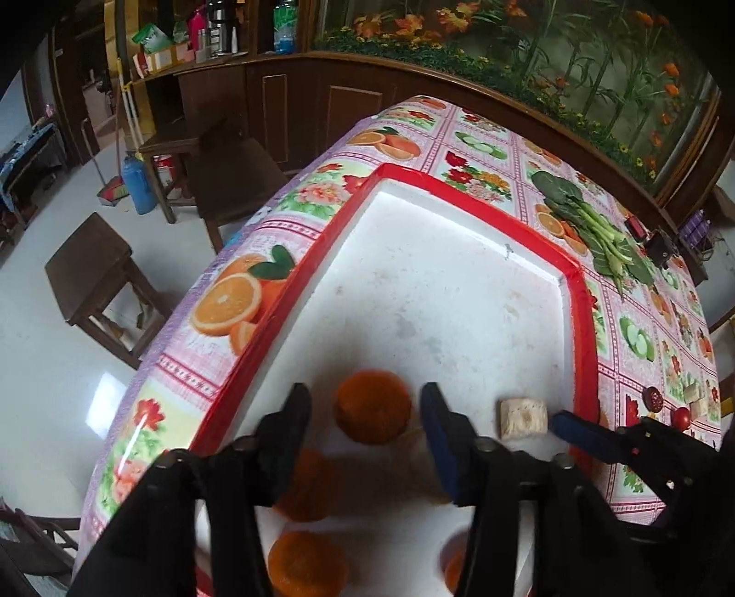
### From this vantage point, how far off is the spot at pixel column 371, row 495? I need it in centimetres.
12.0 centimetres

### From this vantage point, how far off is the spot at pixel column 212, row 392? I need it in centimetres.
12.9 centimetres

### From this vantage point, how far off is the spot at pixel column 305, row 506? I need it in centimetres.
9.4 centimetres

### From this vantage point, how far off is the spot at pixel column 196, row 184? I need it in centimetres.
64.1 centimetres

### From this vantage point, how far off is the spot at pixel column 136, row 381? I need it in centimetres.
13.9 centimetres

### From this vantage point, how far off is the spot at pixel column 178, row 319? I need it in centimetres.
16.3 centimetres

